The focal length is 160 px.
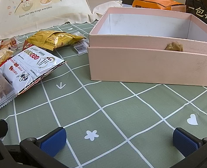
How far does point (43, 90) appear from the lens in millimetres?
219

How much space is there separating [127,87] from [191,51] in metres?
0.097

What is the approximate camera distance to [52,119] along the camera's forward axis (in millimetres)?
175

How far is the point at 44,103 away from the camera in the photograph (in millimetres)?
197

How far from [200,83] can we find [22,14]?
1.789 feet

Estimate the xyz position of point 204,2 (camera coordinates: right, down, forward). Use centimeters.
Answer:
(28.4, -24.4, 36.3)

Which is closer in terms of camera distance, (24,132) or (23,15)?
(24,132)

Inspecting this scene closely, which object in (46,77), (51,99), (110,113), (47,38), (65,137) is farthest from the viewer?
(47,38)

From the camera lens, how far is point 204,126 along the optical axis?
0.485ft

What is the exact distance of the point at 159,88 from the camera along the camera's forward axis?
0.206m

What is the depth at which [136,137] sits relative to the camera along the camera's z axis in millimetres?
148

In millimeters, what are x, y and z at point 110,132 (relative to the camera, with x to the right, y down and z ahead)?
(6, 48, 155)

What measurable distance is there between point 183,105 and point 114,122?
86 mm

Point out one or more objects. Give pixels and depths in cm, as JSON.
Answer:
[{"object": "tabletop", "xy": [139, 109], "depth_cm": 17.8}, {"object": "pink box", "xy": [161, 57], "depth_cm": 19.1}]

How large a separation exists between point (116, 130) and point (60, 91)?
0.319ft

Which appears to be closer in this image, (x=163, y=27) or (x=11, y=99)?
(x=11, y=99)

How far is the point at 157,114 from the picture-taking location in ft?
0.557

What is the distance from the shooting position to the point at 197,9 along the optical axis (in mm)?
388
